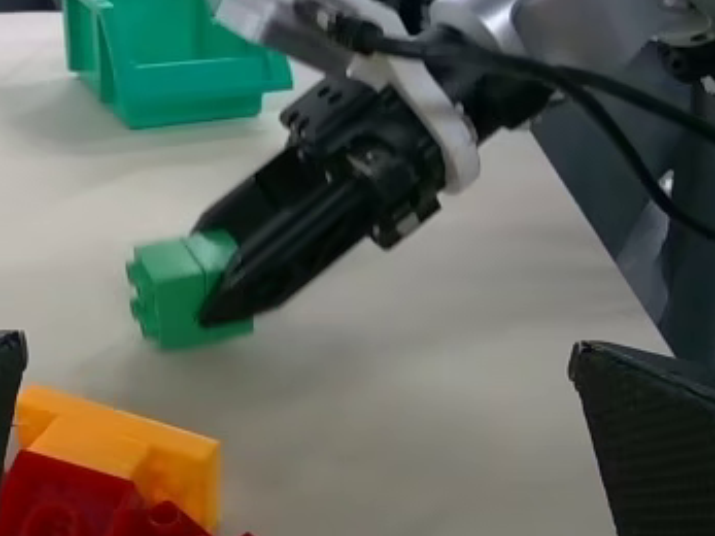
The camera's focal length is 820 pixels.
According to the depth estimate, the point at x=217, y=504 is 223 millimeters from the camera.
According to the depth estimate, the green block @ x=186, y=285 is 281 millimeters from the camera.
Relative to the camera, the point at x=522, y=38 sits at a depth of 295 millimeters.
